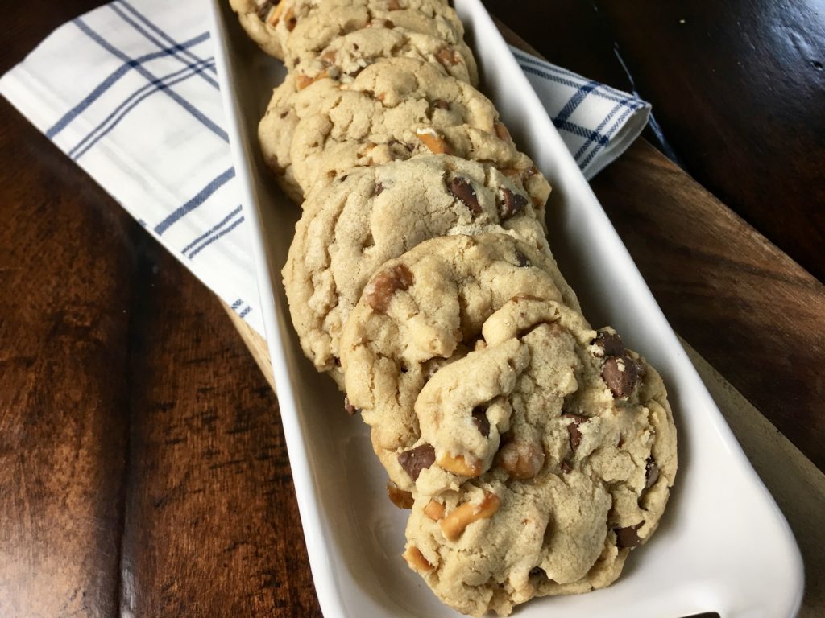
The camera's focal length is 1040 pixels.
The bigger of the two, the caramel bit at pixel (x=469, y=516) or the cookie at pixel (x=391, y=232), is the cookie.
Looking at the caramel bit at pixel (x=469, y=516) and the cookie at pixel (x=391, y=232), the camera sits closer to the caramel bit.
